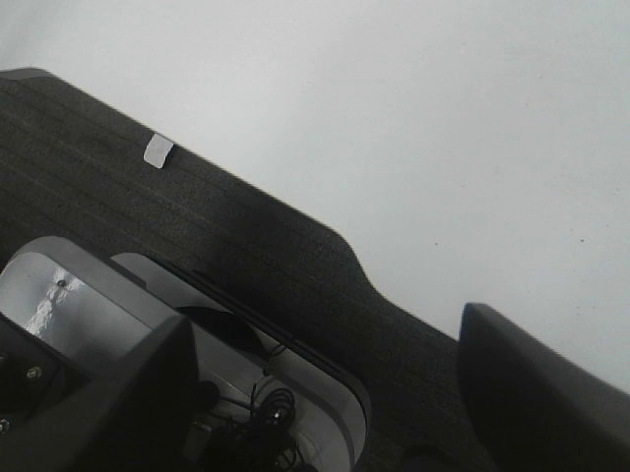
(1) Depth ordering question: the spot at pixel 440,399 in front of the spot at pixel 585,27 relative to the camera? True or false?
Solution: false
(2) Give me the range from the camera to the spot at pixel 239,270. No need to be exact.
Solution: 115cm
(3) Now determine: the spot at pixel 117,94 or the spot at pixel 393,357, which is farther from the camera?
Solution: the spot at pixel 393,357
